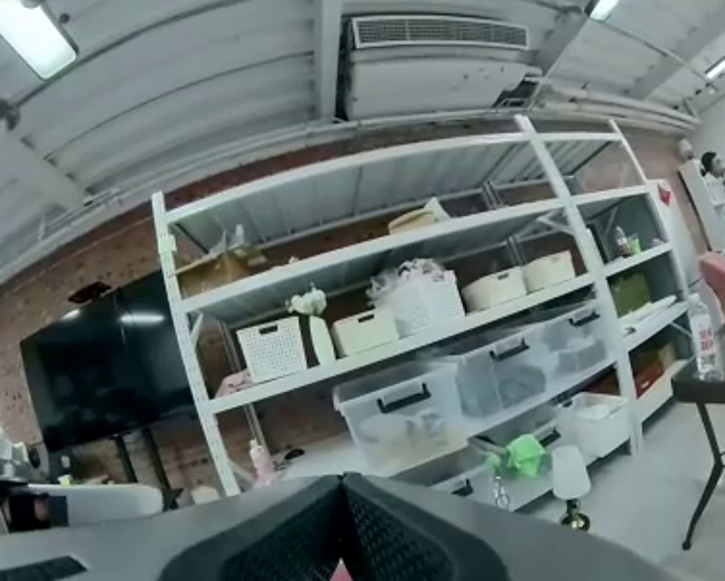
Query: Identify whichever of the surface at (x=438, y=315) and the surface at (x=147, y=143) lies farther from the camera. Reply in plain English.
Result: I'd go with the surface at (x=147, y=143).
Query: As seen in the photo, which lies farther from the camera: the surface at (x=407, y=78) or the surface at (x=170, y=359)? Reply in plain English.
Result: The surface at (x=407, y=78) is more distant.
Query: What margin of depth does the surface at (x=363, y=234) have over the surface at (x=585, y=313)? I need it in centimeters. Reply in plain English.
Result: I'd say 72.2 cm.
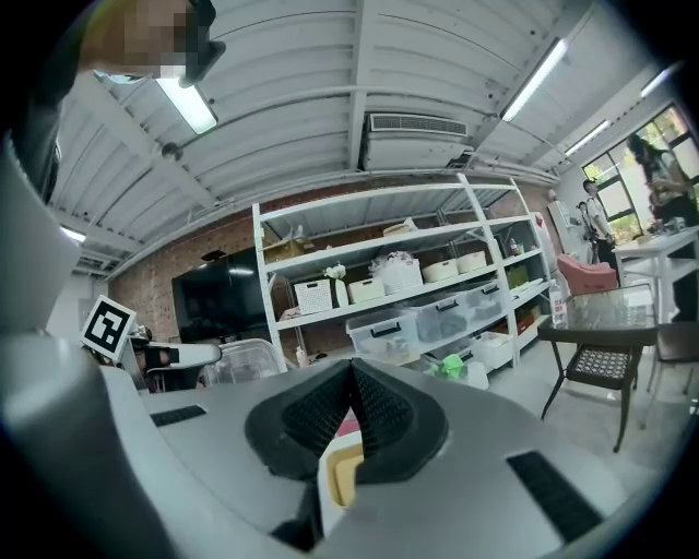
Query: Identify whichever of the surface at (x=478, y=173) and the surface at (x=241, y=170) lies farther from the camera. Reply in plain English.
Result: I'd go with the surface at (x=478, y=173).
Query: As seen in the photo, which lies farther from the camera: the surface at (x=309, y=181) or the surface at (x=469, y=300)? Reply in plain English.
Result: The surface at (x=309, y=181) is more distant.
